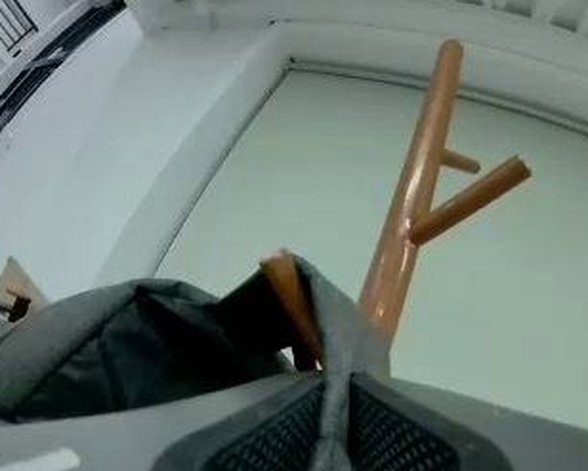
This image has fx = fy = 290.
- z offset pixel (434, 44) from pixel (501, 231): 21.6 centimeters
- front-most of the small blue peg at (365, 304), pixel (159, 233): No small blue peg in view
- peg (x, y): (291, 307)
